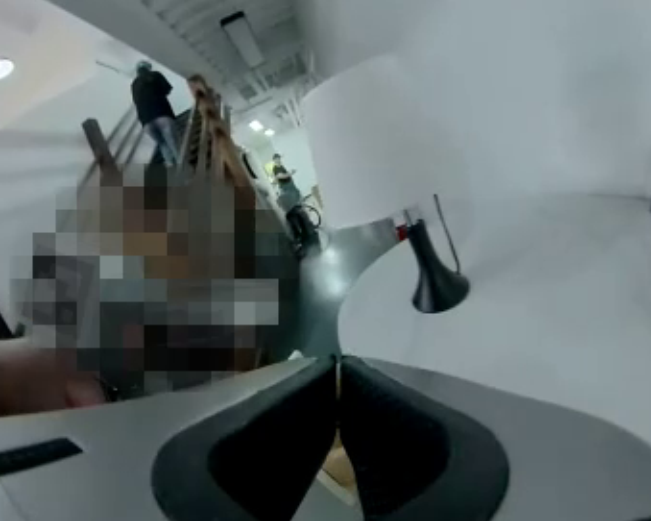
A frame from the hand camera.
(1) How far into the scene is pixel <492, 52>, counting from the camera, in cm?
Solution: Somewhere near 51.9 centimeters.
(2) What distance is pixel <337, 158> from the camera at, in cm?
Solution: I'd say 32.5 centimeters.
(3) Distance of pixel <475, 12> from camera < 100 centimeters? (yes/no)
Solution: yes
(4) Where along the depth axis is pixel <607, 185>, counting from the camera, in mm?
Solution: Around 405 millimeters.
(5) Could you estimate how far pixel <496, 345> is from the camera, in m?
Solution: 0.321 meters.
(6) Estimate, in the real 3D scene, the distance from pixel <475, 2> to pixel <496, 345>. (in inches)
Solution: Roughly 28.7 inches.
